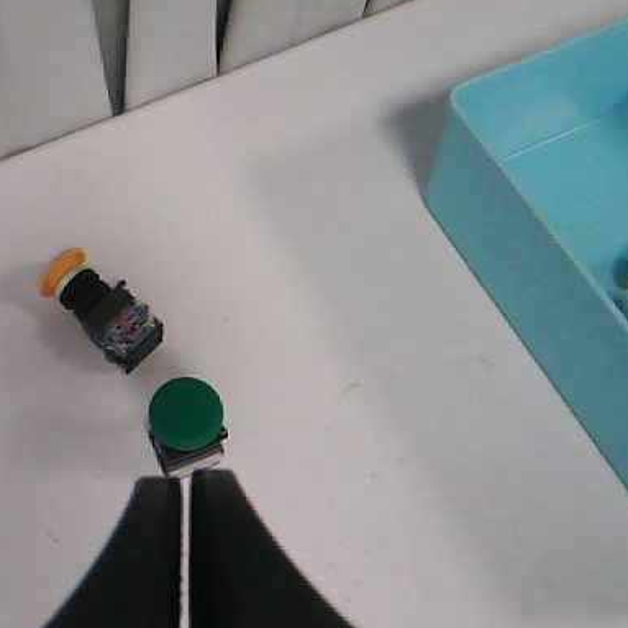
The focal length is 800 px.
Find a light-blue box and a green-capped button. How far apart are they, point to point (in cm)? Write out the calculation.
Light-blue box: at (584, 156), depth ~ 56.0 cm
Green-capped button: at (186, 410), depth ~ 41.2 cm
Offset across the image ~ 31.5 cm
Depth offset = 56.0 - 41.2 = 14.8 cm
Straight-line distance = sqrt(offset across the image**2 + depth offset**2) = sqrt(31.5**2 + 14.8**2) = 34.8 cm
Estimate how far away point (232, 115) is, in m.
0.587
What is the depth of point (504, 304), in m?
0.510
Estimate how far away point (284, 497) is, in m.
0.469
